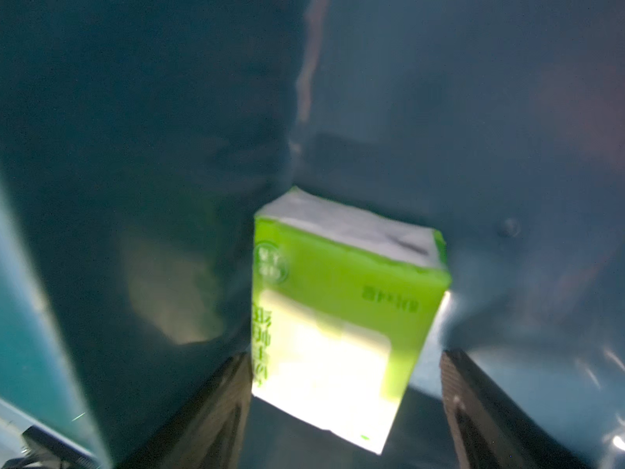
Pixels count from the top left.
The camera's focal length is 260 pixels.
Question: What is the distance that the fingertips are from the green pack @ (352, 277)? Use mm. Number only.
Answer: 48

